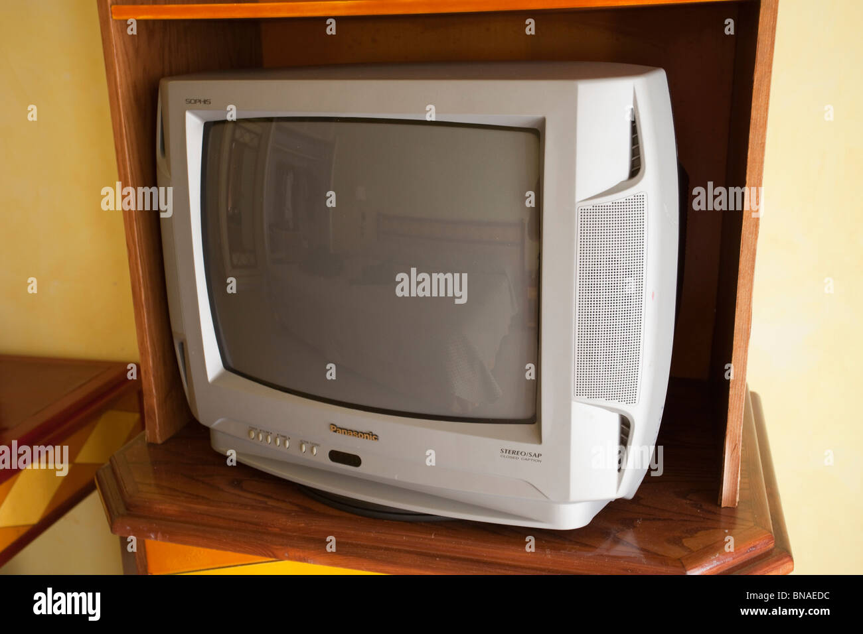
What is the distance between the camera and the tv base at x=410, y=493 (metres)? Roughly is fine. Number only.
1.3
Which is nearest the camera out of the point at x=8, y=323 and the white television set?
white television set
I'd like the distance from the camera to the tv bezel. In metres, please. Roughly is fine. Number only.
1.1
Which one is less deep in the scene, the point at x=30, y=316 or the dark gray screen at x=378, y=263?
dark gray screen at x=378, y=263
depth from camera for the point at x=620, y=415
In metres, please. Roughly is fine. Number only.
1.2
